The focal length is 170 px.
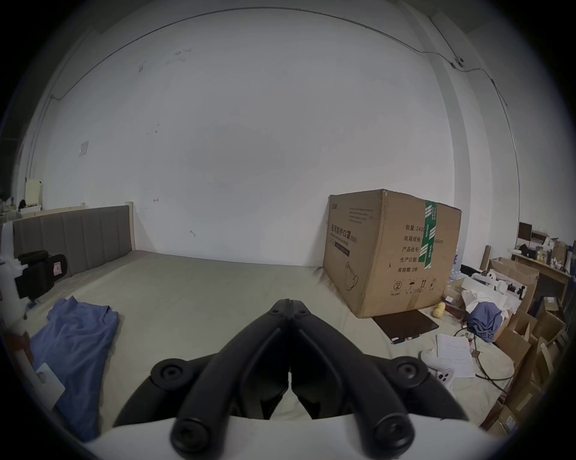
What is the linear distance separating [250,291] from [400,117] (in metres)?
1.703

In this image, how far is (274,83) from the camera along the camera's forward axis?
3.092 feet

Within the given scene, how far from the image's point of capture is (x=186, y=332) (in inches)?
15.99

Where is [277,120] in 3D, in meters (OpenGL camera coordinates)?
(-0.067, 0.742, -0.999)

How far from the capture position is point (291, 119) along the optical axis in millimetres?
1004

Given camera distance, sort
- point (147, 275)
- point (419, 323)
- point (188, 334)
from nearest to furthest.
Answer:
point (188, 334) → point (419, 323) → point (147, 275)

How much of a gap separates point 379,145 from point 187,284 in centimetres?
152.2

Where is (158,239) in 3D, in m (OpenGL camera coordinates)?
(-0.976, -0.068, -1.050)

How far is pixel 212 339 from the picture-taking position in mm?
407

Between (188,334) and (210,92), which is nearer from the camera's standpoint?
(188,334)

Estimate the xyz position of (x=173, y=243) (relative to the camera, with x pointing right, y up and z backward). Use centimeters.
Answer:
(-83.7, -9.9, -106.6)

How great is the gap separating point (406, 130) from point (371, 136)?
39.7 centimetres

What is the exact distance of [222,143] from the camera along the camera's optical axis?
3.260 ft

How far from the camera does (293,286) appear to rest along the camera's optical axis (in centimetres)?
82.8

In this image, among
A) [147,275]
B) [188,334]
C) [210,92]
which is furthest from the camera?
[210,92]

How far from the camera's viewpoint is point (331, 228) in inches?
41.21

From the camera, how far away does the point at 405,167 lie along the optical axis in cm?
110.1

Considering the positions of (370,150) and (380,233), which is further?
(370,150)

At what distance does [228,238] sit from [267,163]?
561mm

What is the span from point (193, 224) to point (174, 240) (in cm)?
21.0

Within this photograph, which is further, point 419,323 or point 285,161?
point 285,161

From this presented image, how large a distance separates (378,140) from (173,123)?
5.073 feet

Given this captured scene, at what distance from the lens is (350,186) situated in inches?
43.55
